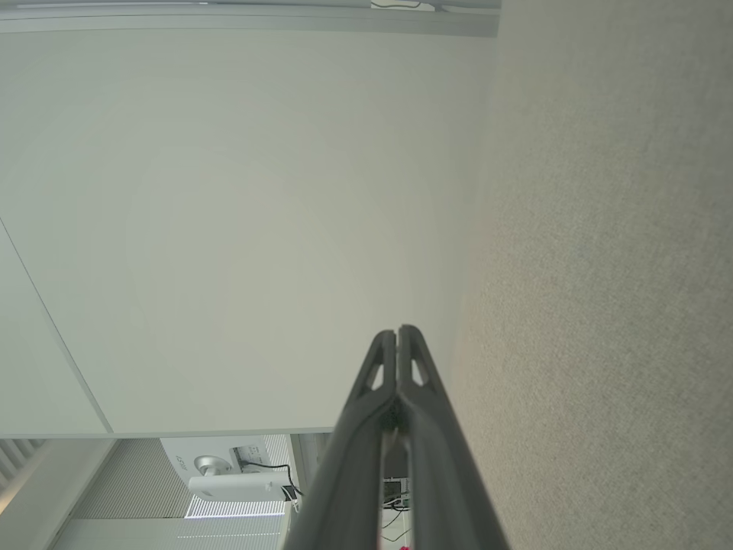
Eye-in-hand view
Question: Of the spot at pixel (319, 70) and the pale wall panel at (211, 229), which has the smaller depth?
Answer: The spot at pixel (319, 70)

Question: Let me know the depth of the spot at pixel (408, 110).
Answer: 66.5 centimetres

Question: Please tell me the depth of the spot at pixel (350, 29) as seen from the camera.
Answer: 61.4 centimetres

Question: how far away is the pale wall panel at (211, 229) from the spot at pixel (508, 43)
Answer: 61.3 centimetres

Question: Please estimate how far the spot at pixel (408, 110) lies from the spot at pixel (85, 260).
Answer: 69.2 centimetres

